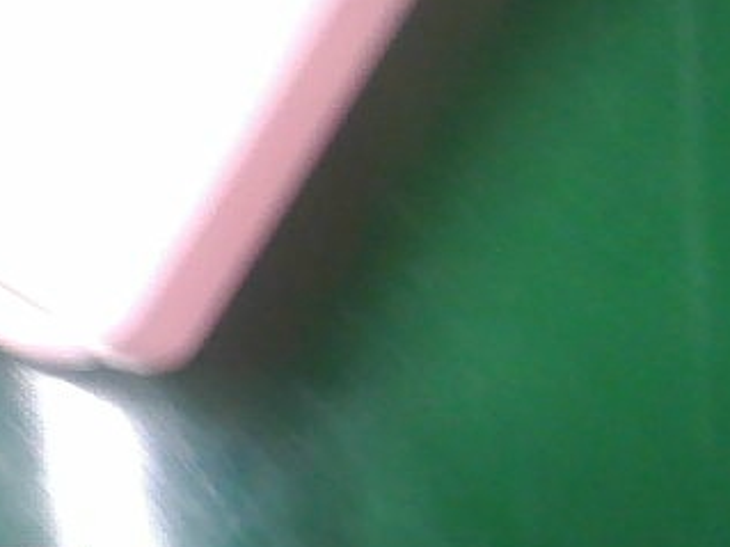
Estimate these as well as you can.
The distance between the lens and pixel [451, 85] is 31.6 centimetres.
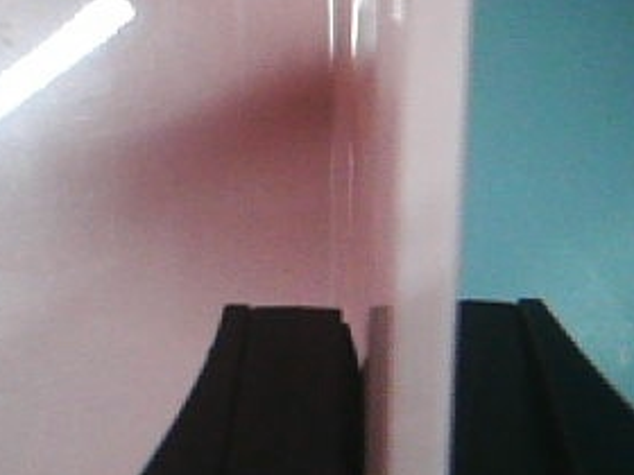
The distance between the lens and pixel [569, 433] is 8.9 centimetres.
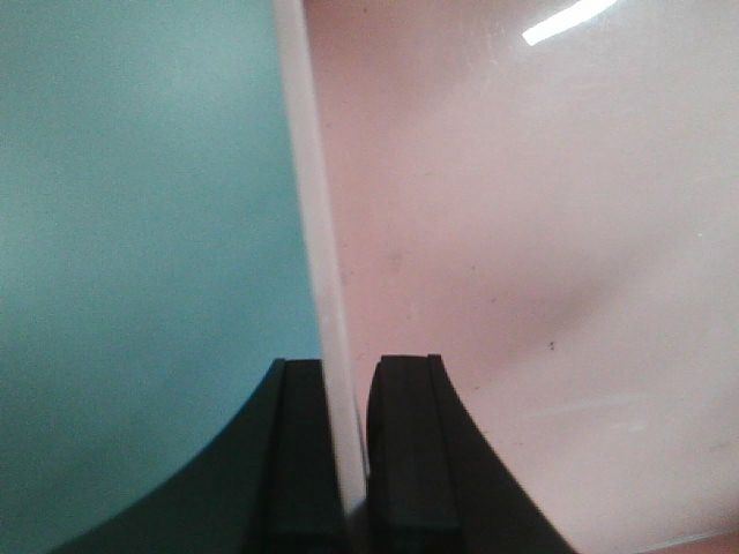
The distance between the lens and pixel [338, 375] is 9.9 centimetres.
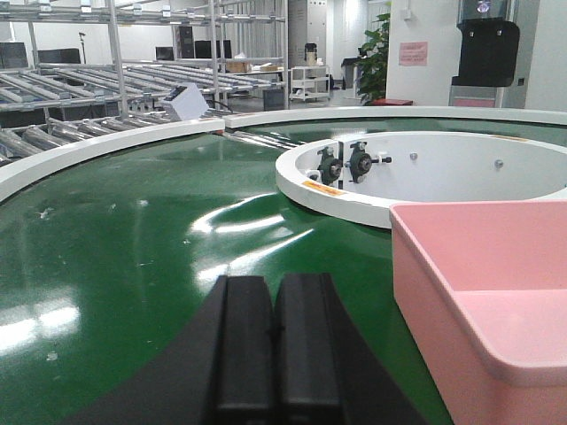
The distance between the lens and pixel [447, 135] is 109.9 centimetres.
